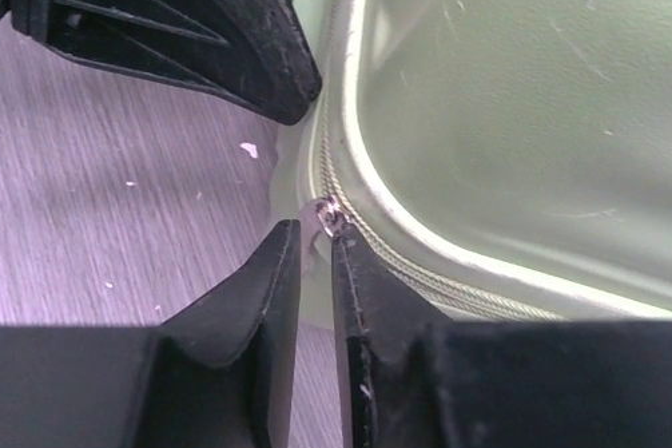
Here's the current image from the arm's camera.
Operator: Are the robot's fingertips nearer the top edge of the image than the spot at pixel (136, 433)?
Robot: Yes
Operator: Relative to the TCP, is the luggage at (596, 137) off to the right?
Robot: Yes
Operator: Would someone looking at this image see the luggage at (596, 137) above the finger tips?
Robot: Yes
